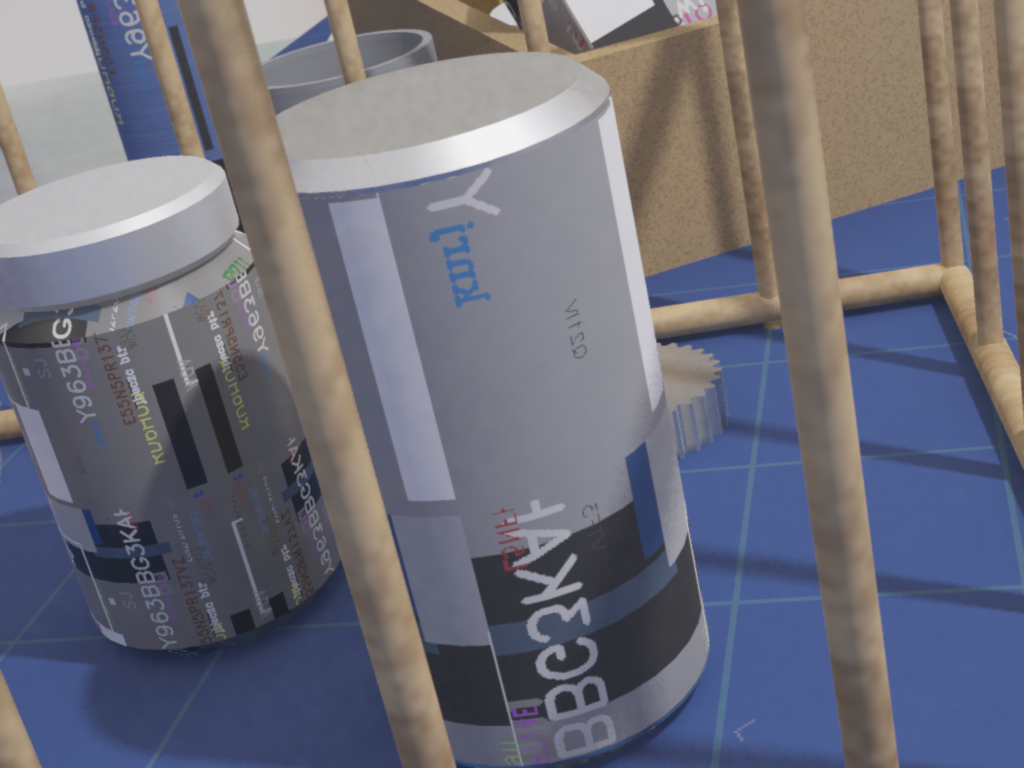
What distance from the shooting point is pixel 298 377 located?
15.9cm

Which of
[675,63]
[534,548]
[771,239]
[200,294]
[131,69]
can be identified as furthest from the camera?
[131,69]

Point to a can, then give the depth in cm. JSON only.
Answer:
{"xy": [509, 396], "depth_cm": 24.7}

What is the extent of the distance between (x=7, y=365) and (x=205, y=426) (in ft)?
0.142

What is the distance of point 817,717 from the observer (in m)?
0.281

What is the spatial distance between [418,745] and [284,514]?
0.165 meters

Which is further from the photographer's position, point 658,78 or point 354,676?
point 658,78

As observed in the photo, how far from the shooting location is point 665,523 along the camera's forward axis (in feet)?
0.902

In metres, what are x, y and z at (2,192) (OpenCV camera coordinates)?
(-1.432, -0.538, 4.242)

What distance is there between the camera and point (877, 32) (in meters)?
0.493

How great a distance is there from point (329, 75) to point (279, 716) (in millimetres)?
280

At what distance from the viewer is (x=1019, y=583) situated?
1.002 feet

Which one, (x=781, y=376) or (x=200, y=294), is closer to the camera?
(x=200, y=294)

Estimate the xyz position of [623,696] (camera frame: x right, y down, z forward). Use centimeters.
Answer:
(2.0, 5.7, 27.5)

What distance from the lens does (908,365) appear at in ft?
1.321

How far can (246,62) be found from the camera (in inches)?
5.72

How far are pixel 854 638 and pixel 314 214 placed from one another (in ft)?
0.371

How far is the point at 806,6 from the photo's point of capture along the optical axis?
0.483m
